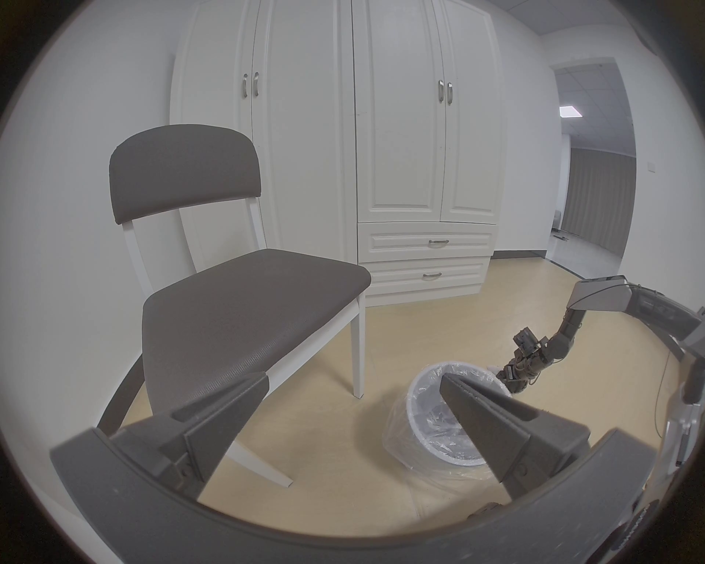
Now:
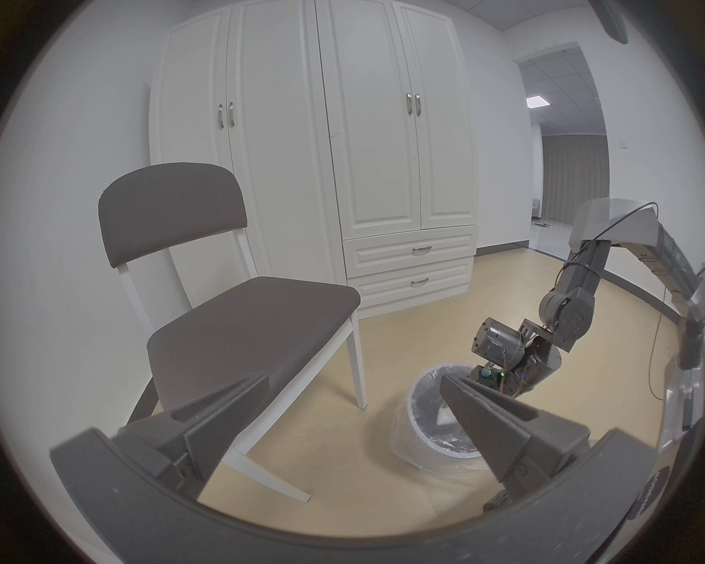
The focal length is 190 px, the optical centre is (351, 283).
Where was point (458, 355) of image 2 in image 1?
[463, 355]
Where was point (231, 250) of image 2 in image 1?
[242, 220]
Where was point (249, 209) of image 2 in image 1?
[264, 179]
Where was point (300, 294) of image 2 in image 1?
[308, 268]
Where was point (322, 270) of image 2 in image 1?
[333, 251]
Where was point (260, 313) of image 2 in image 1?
[263, 282]
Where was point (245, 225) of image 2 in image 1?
[258, 194]
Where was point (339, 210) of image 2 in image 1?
[358, 191]
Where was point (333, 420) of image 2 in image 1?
[326, 406]
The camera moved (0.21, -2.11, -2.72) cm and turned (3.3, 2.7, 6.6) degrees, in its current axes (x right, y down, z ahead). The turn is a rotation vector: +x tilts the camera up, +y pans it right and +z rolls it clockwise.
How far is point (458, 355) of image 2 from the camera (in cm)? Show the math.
Same point in image 1: (463, 355)
Lens distortion: too large to triangulate
Depth by eye ≈ 70.8 cm
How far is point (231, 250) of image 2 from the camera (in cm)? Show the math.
Same point in image 1: (242, 220)
Lens distortion: too large to triangulate
Depth by eye ≈ 72.8 cm
